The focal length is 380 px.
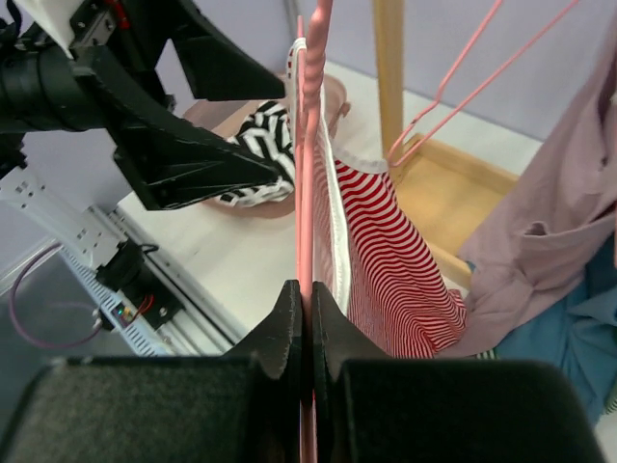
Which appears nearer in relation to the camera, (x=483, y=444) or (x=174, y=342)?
(x=483, y=444)

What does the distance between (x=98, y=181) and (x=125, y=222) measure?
0.127m

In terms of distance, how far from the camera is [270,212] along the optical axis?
789mm

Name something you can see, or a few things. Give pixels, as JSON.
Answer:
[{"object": "pink hanger", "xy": [306, 145]}]

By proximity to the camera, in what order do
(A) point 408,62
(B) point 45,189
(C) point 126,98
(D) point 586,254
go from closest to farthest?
(C) point 126,98 → (D) point 586,254 → (B) point 45,189 → (A) point 408,62

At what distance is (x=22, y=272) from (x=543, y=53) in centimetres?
115.3

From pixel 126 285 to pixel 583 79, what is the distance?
2.986 feet

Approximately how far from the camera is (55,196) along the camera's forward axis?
54.0cm

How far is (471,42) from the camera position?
73.3 centimetres

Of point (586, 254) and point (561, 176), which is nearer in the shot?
point (586, 254)

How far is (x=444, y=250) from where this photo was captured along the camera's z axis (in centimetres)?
69.5

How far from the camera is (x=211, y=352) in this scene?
66.4 cm

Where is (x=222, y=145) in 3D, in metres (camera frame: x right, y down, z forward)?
(-0.053, -0.053, 0.223)

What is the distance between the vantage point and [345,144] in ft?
2.946

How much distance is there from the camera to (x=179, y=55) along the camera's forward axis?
0.909 feet

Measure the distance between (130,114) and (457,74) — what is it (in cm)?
83.4

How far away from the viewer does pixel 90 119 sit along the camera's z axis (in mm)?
227

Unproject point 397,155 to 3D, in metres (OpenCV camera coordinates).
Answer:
(0.164, -0.154, 0.726)
